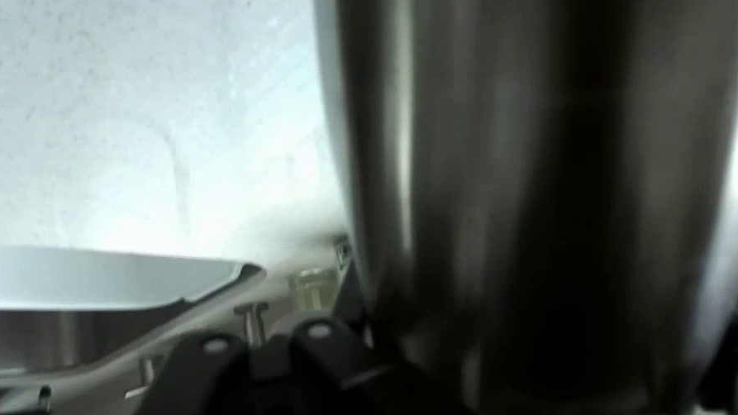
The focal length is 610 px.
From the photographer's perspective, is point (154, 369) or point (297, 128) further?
point (154, 369)

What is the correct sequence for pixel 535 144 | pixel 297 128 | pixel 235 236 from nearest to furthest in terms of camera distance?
1. pixel 535 144
2. pixel 297 128
3. pixel 235 236

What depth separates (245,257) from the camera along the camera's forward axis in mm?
755

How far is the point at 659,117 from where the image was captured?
77mm

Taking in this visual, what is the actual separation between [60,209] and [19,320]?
2.262 ft

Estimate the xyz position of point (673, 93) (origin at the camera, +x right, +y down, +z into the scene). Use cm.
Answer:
(3.8, -1.4, 7.5)

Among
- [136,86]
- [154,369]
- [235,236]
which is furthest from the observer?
[154,369]

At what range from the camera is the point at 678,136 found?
7.9cm

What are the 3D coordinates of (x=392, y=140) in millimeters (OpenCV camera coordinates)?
(4, -10, 93)

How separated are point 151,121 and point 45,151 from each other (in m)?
0.08

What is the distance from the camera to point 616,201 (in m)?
0.08

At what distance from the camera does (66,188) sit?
48.7 cm

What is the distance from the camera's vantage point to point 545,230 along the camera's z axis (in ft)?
0.29

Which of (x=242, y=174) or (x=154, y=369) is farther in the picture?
(x=154, y=369)

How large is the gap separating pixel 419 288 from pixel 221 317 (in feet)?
3.05

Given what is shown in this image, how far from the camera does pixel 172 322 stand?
3.288 ft

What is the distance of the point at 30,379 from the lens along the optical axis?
118.3 centimetres

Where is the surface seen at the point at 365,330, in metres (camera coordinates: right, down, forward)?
(-0.001, 0.026, 0.129)

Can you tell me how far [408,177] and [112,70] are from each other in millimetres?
320

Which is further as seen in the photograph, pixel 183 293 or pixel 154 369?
pixel 154 369

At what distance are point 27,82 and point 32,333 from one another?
0.91 meters

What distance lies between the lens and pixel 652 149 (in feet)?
0.26

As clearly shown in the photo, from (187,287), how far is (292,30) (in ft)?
1.99
